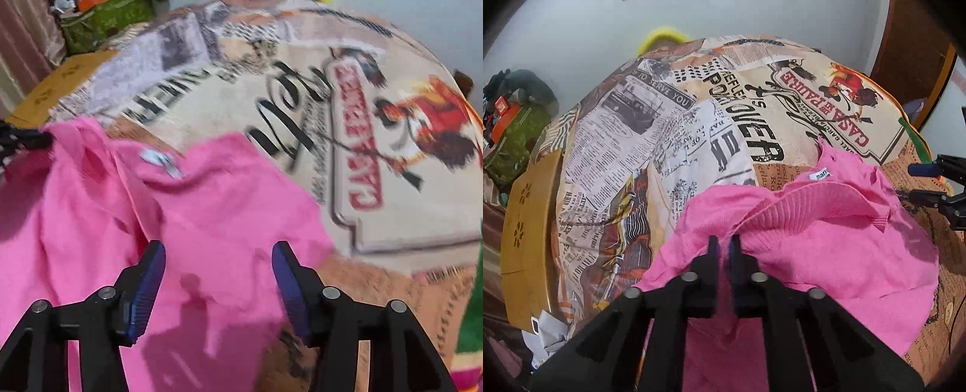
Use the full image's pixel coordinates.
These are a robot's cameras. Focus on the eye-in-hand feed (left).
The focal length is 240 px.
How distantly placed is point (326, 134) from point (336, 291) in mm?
240

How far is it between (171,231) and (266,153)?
0.426 feet

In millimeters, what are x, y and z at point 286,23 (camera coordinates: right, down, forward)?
(99, -336, 377)

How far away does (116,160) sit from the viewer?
191 millimetres

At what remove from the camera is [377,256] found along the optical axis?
0.189 m

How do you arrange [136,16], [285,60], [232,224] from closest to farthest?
[232,224]
[285,60]
[136,16]

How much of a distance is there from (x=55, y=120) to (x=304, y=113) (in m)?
0.471

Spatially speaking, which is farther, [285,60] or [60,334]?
[285,60]

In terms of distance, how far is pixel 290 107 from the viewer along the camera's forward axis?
29.1cm

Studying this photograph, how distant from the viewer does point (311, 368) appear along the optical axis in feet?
0.445

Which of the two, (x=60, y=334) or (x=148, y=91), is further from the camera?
(x=148, y=91)

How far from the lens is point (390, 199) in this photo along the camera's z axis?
0.215 meters

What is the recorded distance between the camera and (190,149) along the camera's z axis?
0.222 metres

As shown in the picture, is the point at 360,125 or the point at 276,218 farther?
the point at 360,125

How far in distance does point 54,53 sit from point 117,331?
1.961 m

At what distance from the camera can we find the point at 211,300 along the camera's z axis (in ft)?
0.545

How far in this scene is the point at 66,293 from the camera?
0.453 feet

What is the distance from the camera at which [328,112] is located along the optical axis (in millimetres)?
299

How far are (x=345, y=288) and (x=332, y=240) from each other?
0.159ft

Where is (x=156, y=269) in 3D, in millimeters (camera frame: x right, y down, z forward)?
(-38, 34, 101)

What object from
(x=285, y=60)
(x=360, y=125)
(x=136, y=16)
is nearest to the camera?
(x=360, y=125)

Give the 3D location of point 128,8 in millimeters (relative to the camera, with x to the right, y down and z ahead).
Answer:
(-677, -1180, 1028)
